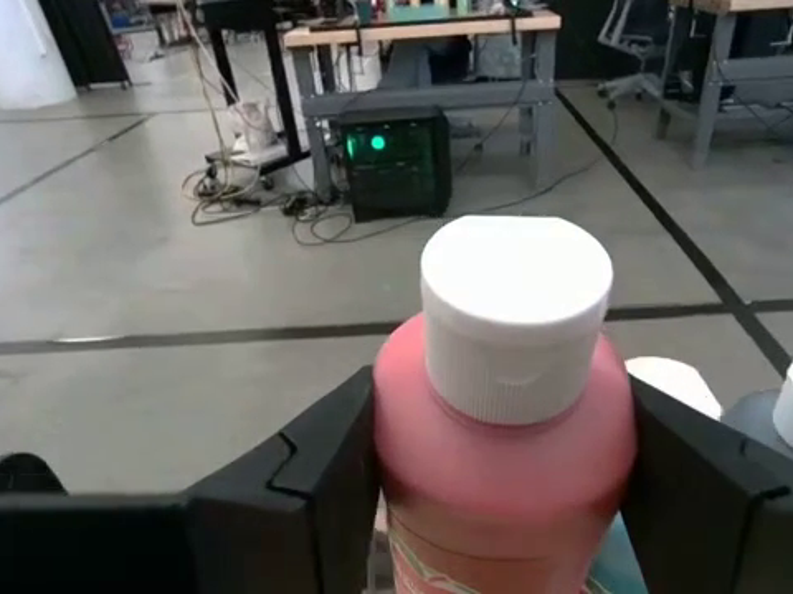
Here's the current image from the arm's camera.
Q1. I'm the arm. In my wrist camera, how far is the cap at column 516, row 314 above or below where I'm pointing? I need it in centimetres. No need to be exact. Count up as positive.
A1. 3

Q2. how far is the hand from the pink-red paint bottle at column 501, row 438 at the finger tips
I need it in centimetres. No need to be exact.
A2. 3

